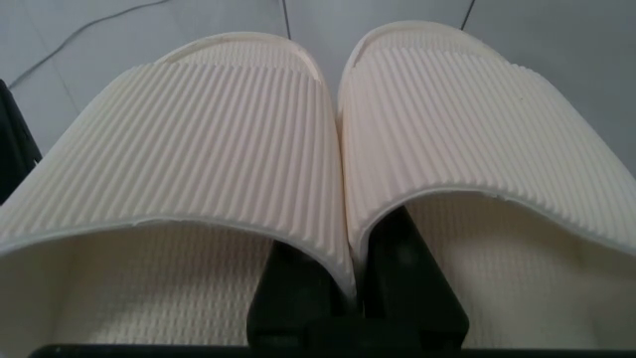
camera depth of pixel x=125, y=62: 88.1 cm
